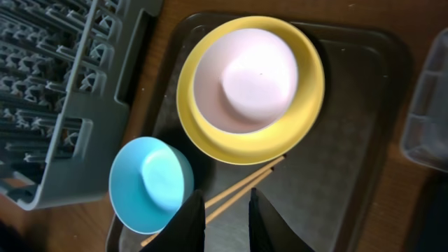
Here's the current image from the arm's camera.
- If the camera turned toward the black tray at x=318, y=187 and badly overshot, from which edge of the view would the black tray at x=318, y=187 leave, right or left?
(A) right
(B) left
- B
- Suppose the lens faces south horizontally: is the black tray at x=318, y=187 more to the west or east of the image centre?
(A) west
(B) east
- A
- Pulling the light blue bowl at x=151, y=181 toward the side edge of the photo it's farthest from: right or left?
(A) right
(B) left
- A
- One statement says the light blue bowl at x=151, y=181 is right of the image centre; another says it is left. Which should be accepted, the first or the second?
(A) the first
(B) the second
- B
